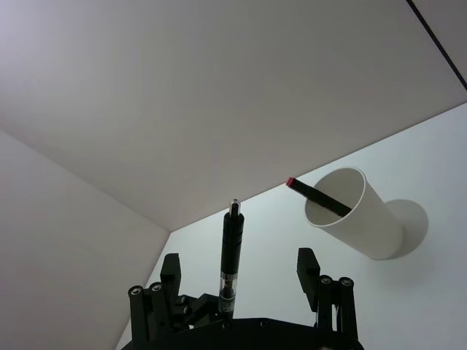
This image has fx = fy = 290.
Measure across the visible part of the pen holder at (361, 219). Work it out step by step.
Actual size ≈ 12.7 cm
Edge pixels: (315, 186), (403, 235)
Size in pixels = √((403 - 315)² + (235 - 186)²) = 101 px
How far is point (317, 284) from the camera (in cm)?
14.4
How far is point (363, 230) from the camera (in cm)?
33.1
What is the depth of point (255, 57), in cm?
46.1
